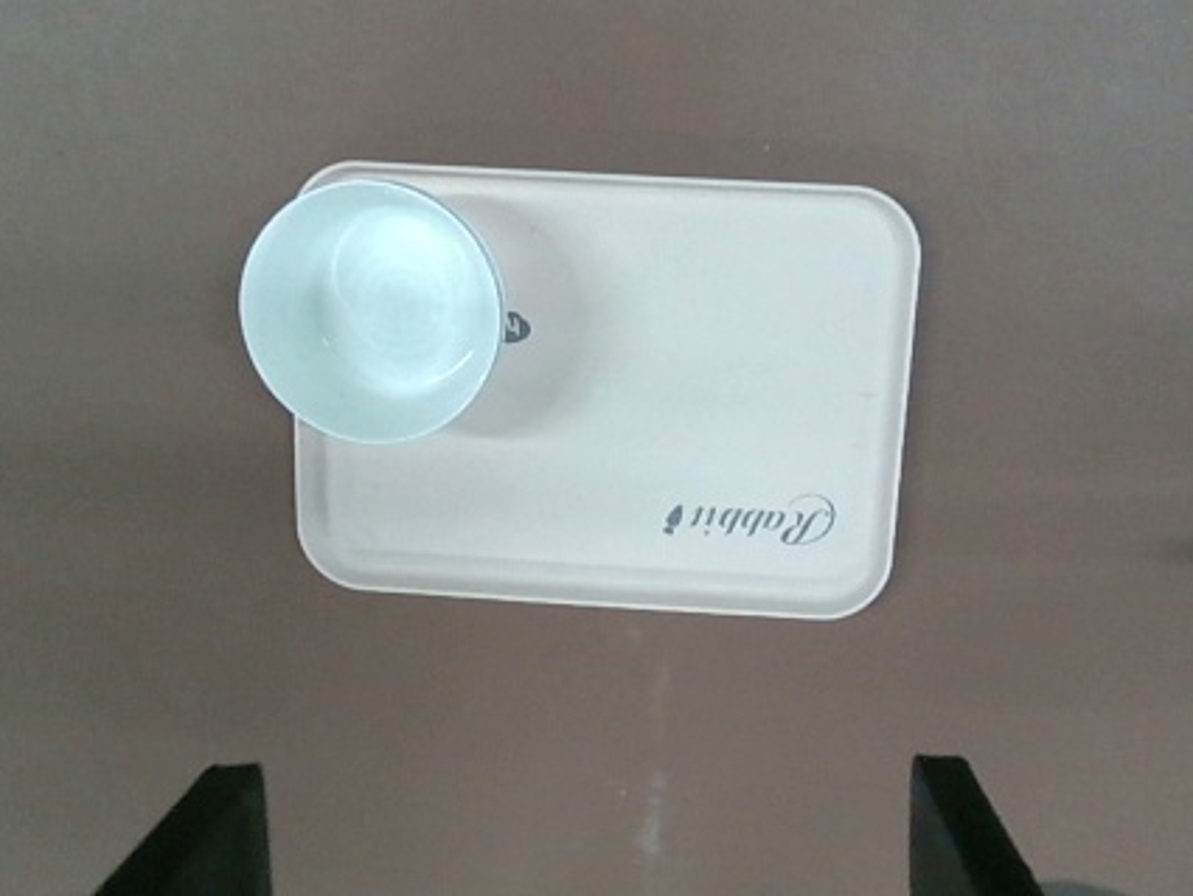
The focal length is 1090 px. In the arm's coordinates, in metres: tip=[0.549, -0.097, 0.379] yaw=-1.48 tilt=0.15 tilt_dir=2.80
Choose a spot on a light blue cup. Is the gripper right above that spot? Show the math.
Light blue cup: pixel (369, 285)
Going straight down, the gripper lands at: (688, 323)
Gap right in the picture ≈ -0.154 m
Gap up in the picture ≈ 0.024 m
Picture right, in the arm's axes = (cos(yaw), sin(yaw)) = (cos(-1.48), sin(-1.48)) = (0.091, -0.996)
Picture up, in the arm's axes = (-sin(yaw), cos(yaw)) = (0.996, 0.091)
Move = gap right · picture right + gap up · picture up = -0.154 · (0.091, -0.996) + 0.024 · (0.996, 0.091) = (0.010, 0.156) m
Target = tip + move = (0.549, -0.097) + (0.010, 0.156) = (0.559, 0.059) m
Distance to move = √(0.010² + 0.156²) = 0.156 m
Lined up (within 0.02 m)? 0.156 ≥ 0.02, so no
